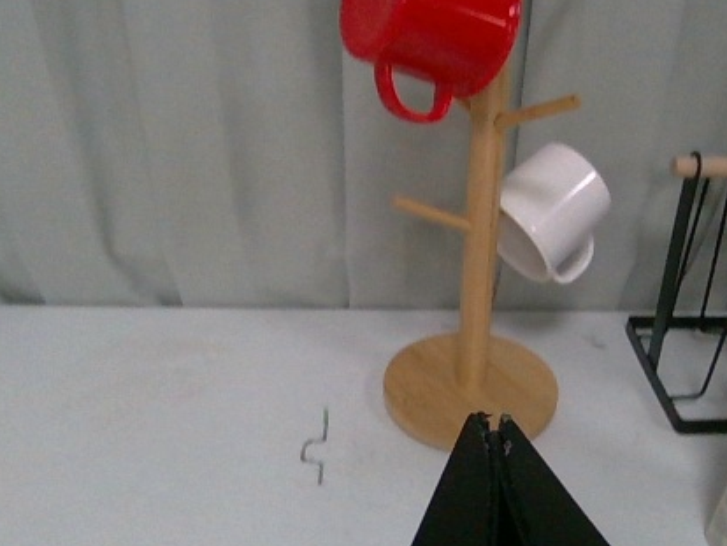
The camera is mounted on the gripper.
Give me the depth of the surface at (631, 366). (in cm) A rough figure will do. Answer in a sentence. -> The distance between the lens and the surface at (631, 366) is 55 cm.
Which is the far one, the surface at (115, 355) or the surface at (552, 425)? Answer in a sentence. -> Of the surface at (115, 355) and the surface at (552, 425), the more distant from the viewpoint is the surface at (115, 355).
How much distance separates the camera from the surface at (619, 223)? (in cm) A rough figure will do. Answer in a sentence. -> From the viewpoint of this photo, the surface at (619, 223) is 54 cm away.
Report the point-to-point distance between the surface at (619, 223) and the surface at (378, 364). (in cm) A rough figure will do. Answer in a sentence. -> Measured point to point, the surface at (619, 223) and the surface at (378, 364) are 22 cm apart.
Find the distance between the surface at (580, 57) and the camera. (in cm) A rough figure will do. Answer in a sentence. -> The camera sees the surface at (580, 57) at a depth of 46 cm.
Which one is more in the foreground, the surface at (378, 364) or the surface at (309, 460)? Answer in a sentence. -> Of the surface at (378, 364) and the surface at (309, 460), the camera is closer to the surface at (309, 460).
